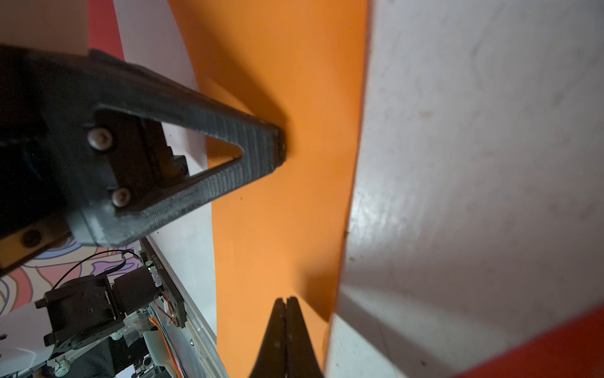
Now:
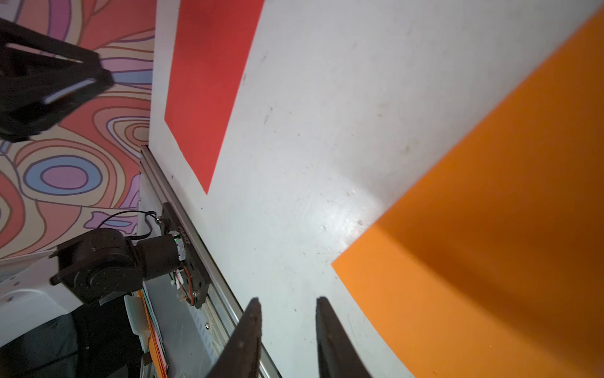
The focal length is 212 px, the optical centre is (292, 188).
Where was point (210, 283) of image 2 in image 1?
[184, 301]
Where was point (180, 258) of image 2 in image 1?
[157, 284]
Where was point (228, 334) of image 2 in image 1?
[205, 345]
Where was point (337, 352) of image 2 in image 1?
on the gripper
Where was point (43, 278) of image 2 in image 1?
[19, 337]
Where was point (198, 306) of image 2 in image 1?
[183, 326]
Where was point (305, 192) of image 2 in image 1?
hidden
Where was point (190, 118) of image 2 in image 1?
hidden
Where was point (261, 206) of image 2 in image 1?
hidden
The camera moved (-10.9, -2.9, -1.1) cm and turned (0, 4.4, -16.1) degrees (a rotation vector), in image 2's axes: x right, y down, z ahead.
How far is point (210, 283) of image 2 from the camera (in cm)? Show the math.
Same point in image 1: (184, 301)
Lens distortion: small, but non-square pixels can throw off triangulation
Depth by eye ≈ 32.8 cm
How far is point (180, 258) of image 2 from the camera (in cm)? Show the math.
Same point in image 1: (157, 284)
Lens distortion: small, but non-square pixels can throw off triangulation
Depth by eye ≈ 35.9 cm
